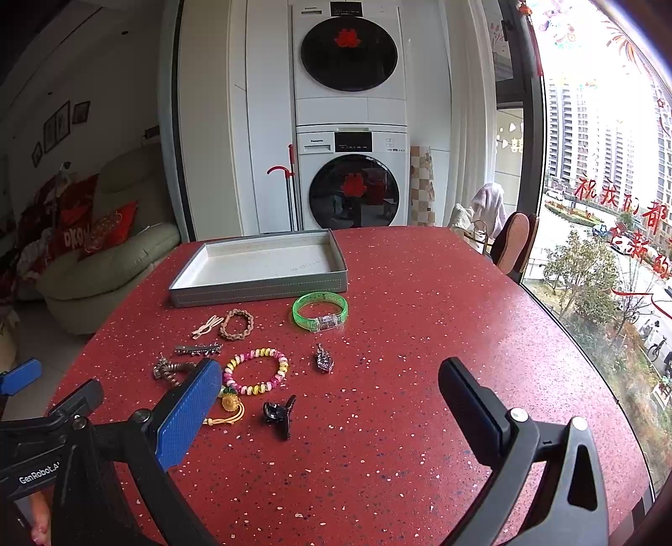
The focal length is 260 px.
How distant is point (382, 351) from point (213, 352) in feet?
0.66

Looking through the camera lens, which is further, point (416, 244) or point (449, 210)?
point (449, 210)

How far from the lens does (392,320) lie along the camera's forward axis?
328 millimetres

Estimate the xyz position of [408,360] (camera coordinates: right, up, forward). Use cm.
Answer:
(8.7, -8.0, 26.6)

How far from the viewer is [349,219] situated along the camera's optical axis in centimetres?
138.9

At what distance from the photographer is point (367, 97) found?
1.04 m

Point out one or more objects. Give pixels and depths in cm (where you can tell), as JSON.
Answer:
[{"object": "cord charm", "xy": [230, 408]}, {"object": "pendants", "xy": [324, 359], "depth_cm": 27.0}, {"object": "green bangle", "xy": [320, 311]}]

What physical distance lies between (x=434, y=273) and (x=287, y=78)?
49.71 inches

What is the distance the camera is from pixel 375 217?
138.4 centimetres

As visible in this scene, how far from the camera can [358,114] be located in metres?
1.09

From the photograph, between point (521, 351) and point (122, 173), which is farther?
point (122, 173)

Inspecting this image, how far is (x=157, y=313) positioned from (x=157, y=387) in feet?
0.56

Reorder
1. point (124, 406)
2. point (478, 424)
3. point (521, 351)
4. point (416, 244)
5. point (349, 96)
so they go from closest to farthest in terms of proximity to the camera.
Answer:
point (478, 424) → point (124, 406) → point (521, 351) → point (416, 244) → point (349, 96)

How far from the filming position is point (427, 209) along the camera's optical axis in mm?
1397

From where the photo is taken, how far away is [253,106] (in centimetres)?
107.9

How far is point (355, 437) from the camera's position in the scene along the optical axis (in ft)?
0.63

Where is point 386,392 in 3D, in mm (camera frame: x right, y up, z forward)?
(56, -102, 234)

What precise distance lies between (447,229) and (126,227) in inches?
60.94
